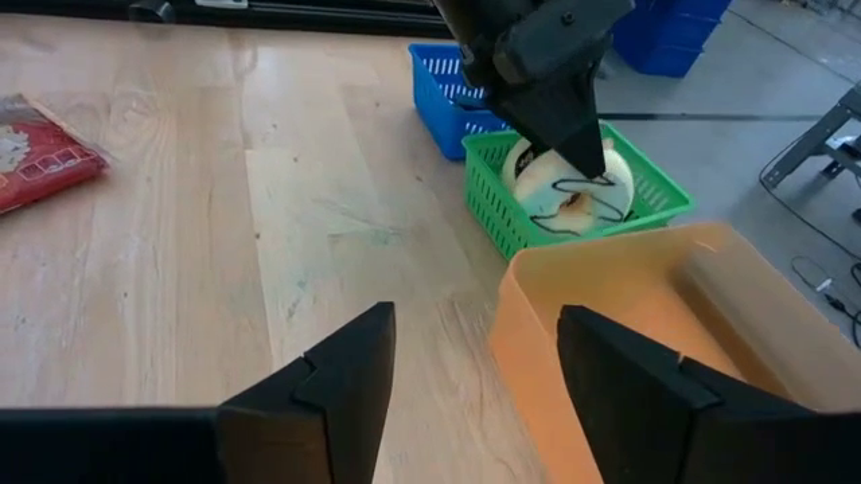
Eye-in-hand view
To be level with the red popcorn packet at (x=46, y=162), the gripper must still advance 176 mm.
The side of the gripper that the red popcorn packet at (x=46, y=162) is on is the left.
